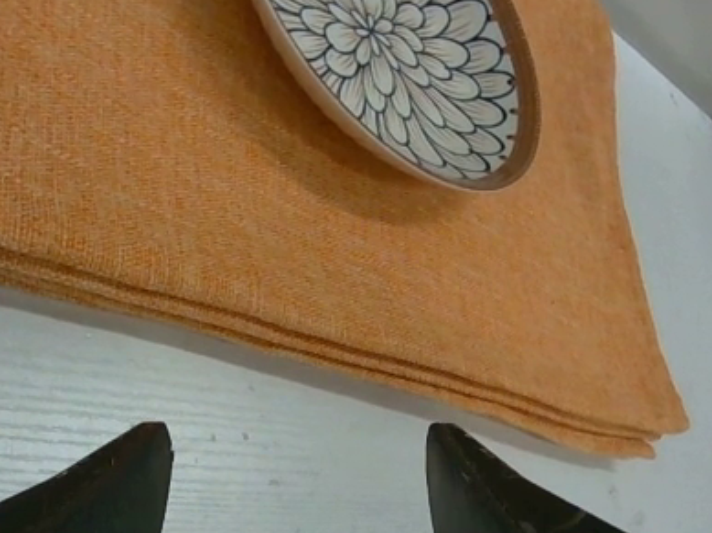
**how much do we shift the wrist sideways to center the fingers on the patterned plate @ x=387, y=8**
Right: 34 mm

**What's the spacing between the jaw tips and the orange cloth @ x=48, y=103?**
~150 mm

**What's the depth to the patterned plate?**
~375 mm

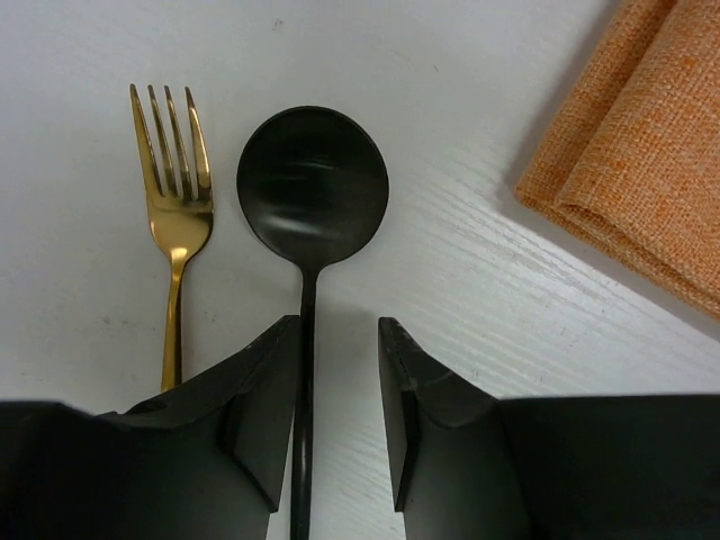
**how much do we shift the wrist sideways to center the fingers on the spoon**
Left: 10 mm

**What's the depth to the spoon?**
~138 mm

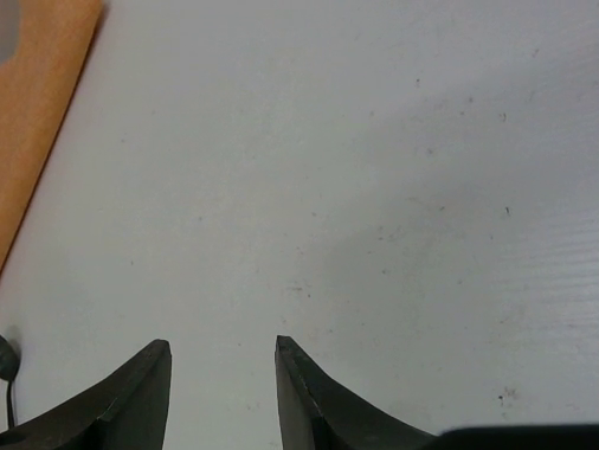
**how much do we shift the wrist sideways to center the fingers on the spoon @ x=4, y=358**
Left: 235 mm

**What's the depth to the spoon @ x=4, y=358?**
~477 mm

